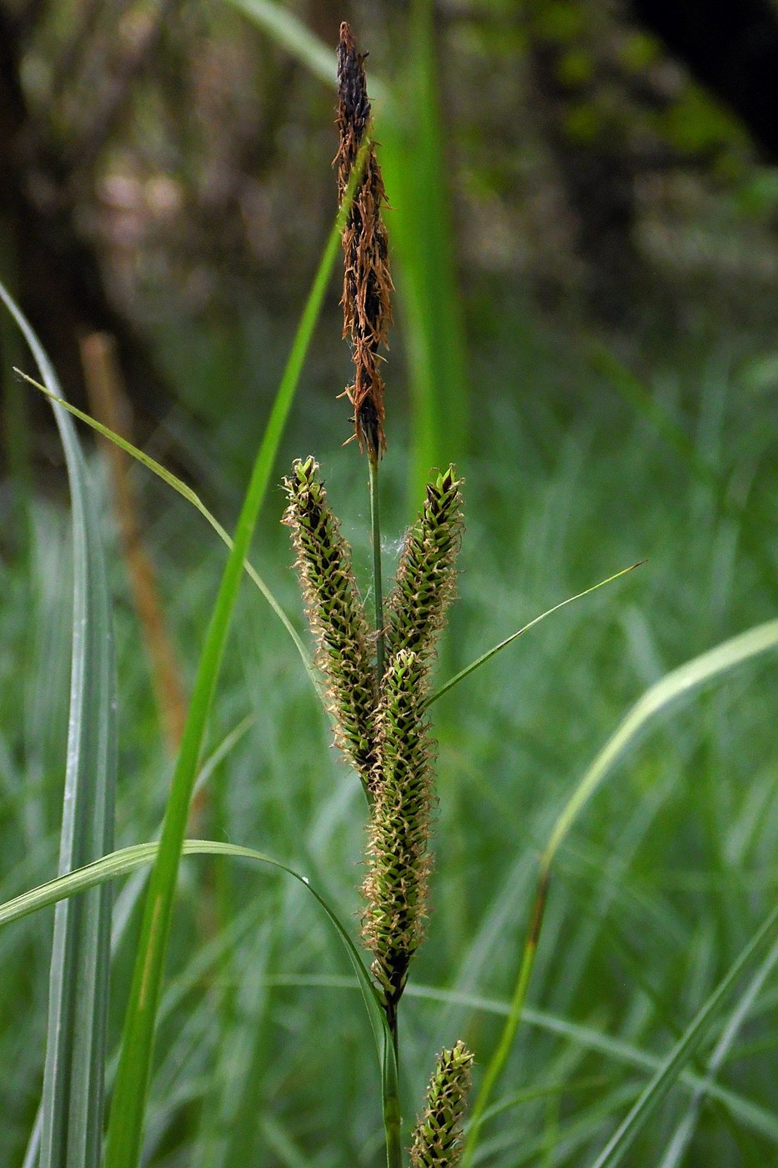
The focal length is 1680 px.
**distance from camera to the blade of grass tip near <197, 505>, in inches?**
6.8 in

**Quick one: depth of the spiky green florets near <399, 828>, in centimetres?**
16.6 cm

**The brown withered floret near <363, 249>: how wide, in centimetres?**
0.4 cm

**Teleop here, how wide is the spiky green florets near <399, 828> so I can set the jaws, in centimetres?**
0.6 cm

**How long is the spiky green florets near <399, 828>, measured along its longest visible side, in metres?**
0.035 m

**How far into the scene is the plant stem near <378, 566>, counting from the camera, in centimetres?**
15.9 cm

